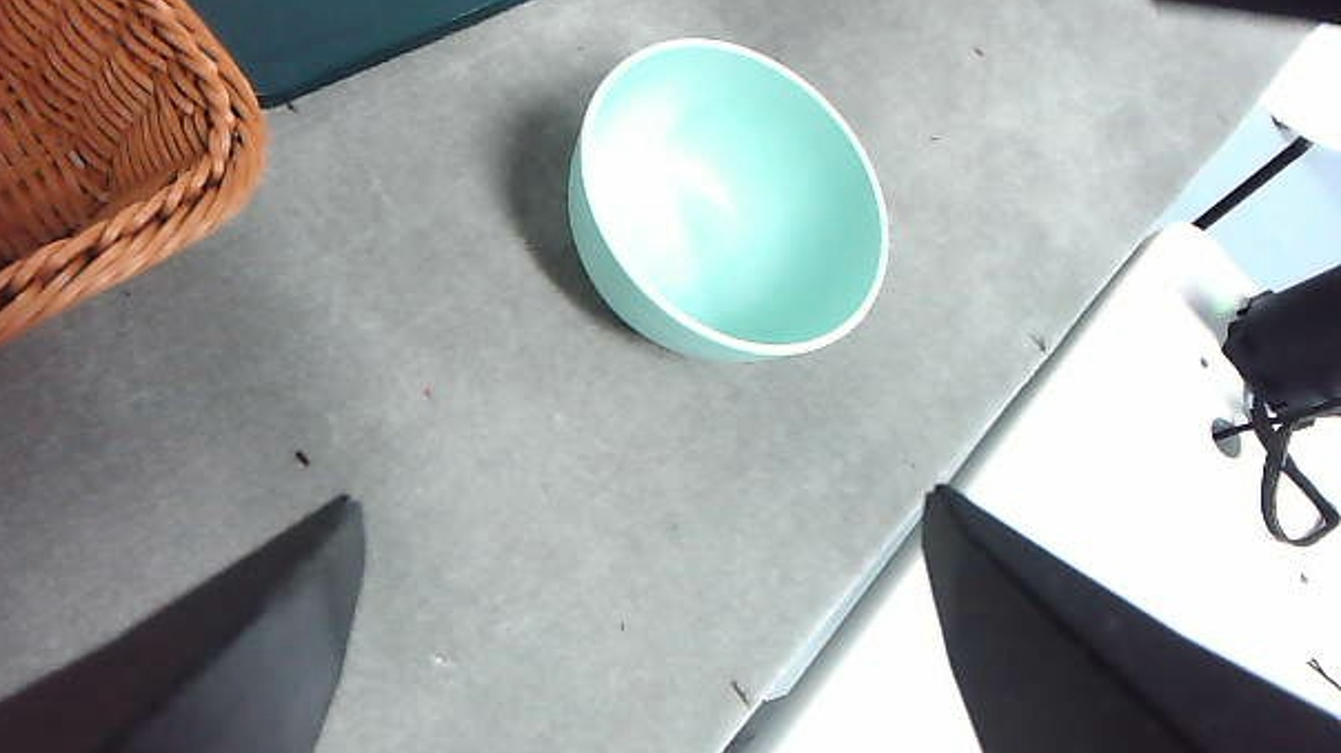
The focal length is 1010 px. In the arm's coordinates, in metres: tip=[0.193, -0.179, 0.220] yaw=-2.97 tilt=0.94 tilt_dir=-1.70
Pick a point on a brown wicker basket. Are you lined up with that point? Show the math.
Brown wicker basket: at (94, 129)
Going straight down, the gripper lands at: (389, 714)
Offset right in the picture ≈ -0.109 m
Offset up in the picture ≈ 0.149 m
Picture right, in the arm's axes = (cos(yaw), sin(yaw)) = (cos(-2.97), sin(-2.97)) = (-0.985, -0.171)
Picture up, in the arm's axes = (-sin(yaw), cos(yaw)) = (0.171, -0.985)
Move = offset right · picture right + offset up · picture up = -0.109 · (-0.985, -0.171) + 0.149 · (0.171, -0.985) = (0.133, -0.128) m
Goal = tip + move = (0.193, -0.179) + (0.133, -0.128) = (0.326, -0.307) m
Length of the move = √(0.133² + (-0.128)²) = 0.185 m
Lined up (within 0.02 m)? 0.185 ≥ 0.02, so no
